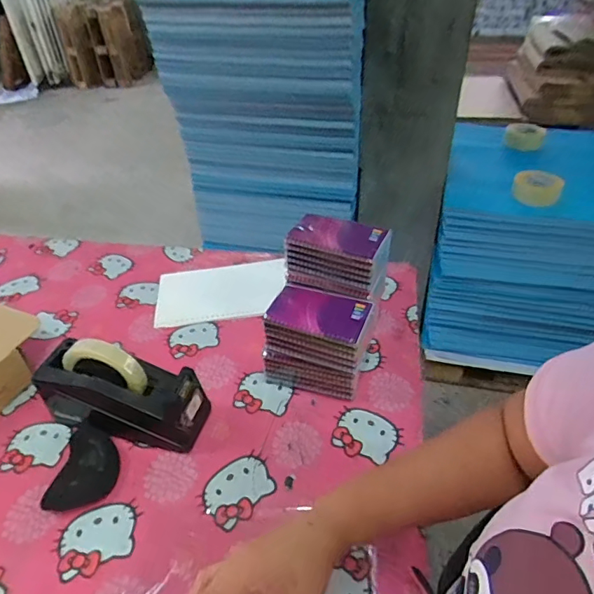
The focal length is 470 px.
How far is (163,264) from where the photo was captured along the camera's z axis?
923mm

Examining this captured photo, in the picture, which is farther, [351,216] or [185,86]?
[351,216]

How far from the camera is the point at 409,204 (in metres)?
1.52

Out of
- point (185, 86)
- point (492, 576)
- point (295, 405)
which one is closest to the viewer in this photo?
point (492, 576)

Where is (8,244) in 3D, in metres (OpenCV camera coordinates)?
(-0.615, -0.111, 1.003)

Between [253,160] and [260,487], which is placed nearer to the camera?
[260,487]

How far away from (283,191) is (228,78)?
374 mm

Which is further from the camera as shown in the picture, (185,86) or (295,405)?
(185,86)

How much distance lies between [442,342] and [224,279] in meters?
1.01

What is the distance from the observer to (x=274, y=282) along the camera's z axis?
0.84 m

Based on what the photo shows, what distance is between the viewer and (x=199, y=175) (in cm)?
162.2

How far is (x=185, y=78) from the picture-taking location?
1.38 m

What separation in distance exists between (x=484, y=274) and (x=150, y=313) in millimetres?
1062

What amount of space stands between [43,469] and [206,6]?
1.19 meters

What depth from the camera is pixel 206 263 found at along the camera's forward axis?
90.9 centimetres

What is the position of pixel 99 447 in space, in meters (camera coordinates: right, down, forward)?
(-0.243, 0.185, 0.580)

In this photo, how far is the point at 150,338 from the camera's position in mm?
761

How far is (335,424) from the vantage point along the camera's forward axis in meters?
0.62

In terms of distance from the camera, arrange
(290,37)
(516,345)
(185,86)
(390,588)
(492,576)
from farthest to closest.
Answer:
(516,345)
(185,86)
(290,37)
(390,588)
(492,576)

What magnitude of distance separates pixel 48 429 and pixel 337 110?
3.573ft

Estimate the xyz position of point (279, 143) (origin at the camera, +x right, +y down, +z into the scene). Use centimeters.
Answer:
(-5.5, -47.5, 145.5)

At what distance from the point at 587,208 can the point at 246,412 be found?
1.22 meters

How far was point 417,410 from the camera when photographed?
2.065 feet
